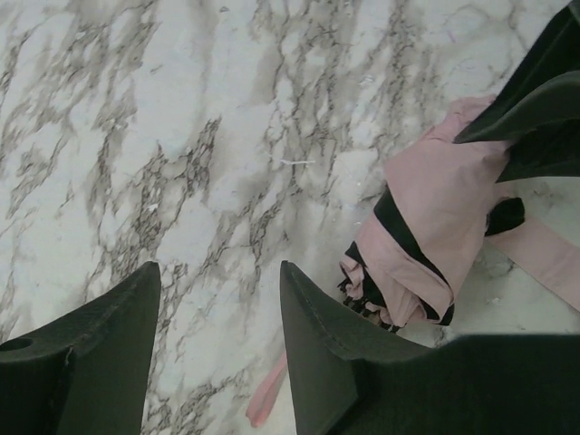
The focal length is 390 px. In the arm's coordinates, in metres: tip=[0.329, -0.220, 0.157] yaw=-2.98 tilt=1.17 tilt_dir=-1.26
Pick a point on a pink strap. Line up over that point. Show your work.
Pink strap: at (555, 263)
Where the gripper would land: (289, 299)
Gap right in the picture ≈ 0.163 m
Gap up in the picture ≈ 0.017 m
Picture right, in the arm's axes = (cos(yaw), sin(yaw)) = (cos(-2.98), sin(-2.98)) = (-0.987, -0.161)
Picture up, in the arm's axes = (-sin(yaw), cos(yaw)) = (0.161, -0.987)
Move = gap right * picture right + gap up * picture up = 0.163 * (-0.987, -0.161) + 0.017 * (0.161, -0.987) = (-0.158, -0.043) m
New position = tip + move = (0.329, -0.220) + (-0.158, -0.043) = (0.171, -0.263) m
Distance to move = sqrt((-0.158)^2 + (-0.043)^2) = 0.164 m
Lined up before moving (within 0.02 m)? 0.164 >= 0.02, so no
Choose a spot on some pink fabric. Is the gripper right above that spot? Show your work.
Pink fabric: at (441, 174)
Where the gripper would land: (289, 299)
Gap right in the picture ≈ 0.096 m
Gap up in the picture ≈ 0.058 m
Picture right, in the arm's axes = (cos(yaw), sin(yaw)) = (cos(-2.98), sin(-2.98)) = (-0.987, -0.161)
Picture up, in the arm's axes = (-sin(yaw), cos(yaw)) = (0.161, -0.987)
Move = gap right * picture right + gap up * picture up = 0.096 * (-0.987, -0.161) + 0.058 * (0.161, -0.987) = (-0.085, -0.073) m
New position = tip + move = (0.329, -0.220) + (-0.085, -0.073) = (0.244, -0.293) m
Distance to move = sqrt((-0.085)^2 + (-0.073)^2) = 0.112 m
Lined up (within 0.02 m)? 0.112 >= 0.02, so no
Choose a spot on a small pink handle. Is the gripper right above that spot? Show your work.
Small pink handle: at (265, 396)
Where the gripper would land: (289, 299)
Gap right in the picture ≈ -0.021 m
Gap up in the picture ≈ -0.065 m
Picture right, in the arm's axes = (cos(yaw), sin(yaw)) = (cos(-2.98), sin(-2.98)) = (-0.987, -0.161)
Picture up, in the arm's axes = (-sin(yaw), cos(yaw)) = (0.161, -0.987)
Move = gap right * picture right + gap up * picture up = -0.021 * (-0.987, -0.161) + (-0.065) * (0.161, -0.987) = (0.010, 0.068) m
New position = tip + move = (0.329, -0.220) + (0.010, 0.068) = (0.339, -0.152) m
Distance to move = sqrt(0.010^2 + 0.068^2) = 0.069 m
Lined up (within 0.02 m)? 0.069 >= 0.02, so no
